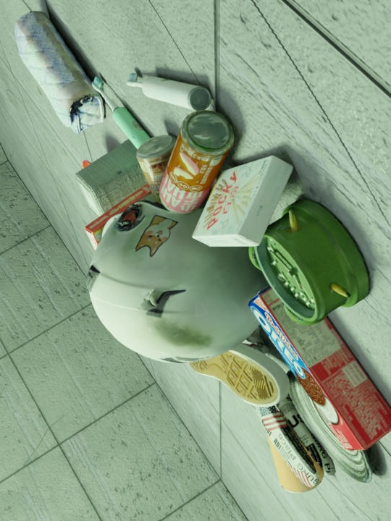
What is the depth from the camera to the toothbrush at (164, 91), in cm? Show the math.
Edges: (128, 78), (211, 102)
Physical size across the line of sight ≈ 10.4 cm
Apparent size = √((211 − 128)² + (102 − 78)²) = 86 px
Focal length ≈ 660 px
Distance from the camera = focal length × physical size / apparent size = 660 × 10.4 / 86 = 79.8 cm
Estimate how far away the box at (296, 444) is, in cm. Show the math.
Edges: (279, 403), (313, 489)
Physical size across the line of sight ≈ 14.3 cm
Apparent size = √((313 − 279)² + (489 − 403)²) = 92 px
Distance from the camera = focal length × physical size / apparent size = 660 × 14.3 / 92 = 102.6 cm
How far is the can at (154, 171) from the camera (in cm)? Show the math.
Edges: (173, 136), (156, 201)
Physical size across the line of sight ≈ 9.2 cm
Apparent size = √((173 − 156)² + (201 − 136)²) = 67 px
Distance from the camera = focal length × physical size / apparent size = 660 × 9.2 / 67 = 90.6 cm
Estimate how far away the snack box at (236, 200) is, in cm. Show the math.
Edges: (265, 157), (226, 247)
Physical size across the line of sight ≈ 10.2 cm
Apparent size = √((265 − 226)² + (247 − 157)²) = 98 px
Distance from the camera = focal length × physical size / apparent size = 660 × 10.2 / 98 = 68.7 cm
